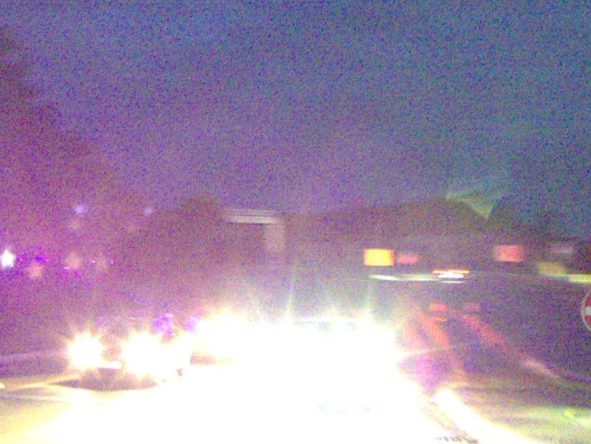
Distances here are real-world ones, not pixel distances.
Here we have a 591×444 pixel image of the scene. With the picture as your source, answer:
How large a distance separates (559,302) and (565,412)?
40218mm

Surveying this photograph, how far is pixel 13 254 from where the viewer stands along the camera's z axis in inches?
1409

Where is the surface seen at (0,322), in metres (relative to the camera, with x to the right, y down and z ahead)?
(-12.56, 4.06, 35.93)

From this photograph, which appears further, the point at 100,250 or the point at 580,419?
the point at 100,250

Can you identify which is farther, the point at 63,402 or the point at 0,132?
the point at 0,132

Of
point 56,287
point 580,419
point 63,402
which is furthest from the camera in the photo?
point 56,287

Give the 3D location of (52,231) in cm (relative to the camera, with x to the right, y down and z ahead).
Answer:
(-1154, 34, 4071)

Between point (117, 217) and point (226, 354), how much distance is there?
3393 centimetres

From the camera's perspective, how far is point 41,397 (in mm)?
14467

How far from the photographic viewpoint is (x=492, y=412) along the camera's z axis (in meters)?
12.7

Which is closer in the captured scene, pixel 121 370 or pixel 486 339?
pixel 121 370

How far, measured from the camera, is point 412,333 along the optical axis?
34.9m

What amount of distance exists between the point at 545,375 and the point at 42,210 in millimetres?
25216

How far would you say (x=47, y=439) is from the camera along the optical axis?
398 inches

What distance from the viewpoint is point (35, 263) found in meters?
36.5

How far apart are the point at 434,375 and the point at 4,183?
1004 inches

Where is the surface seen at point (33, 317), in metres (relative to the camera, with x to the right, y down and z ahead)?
(-11.91, 4.12, 38.61)

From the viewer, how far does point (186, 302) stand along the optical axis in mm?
62190

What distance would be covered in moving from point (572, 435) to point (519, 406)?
294cm

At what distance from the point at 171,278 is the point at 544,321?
32.6m

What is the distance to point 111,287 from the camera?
50.9m

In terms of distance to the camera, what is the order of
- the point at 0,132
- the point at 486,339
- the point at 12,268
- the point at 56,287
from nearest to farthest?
the point at 486,339 → the point at 12,268 → the point at 56,287 → the point at 0,132

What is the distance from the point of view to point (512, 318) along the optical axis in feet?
137
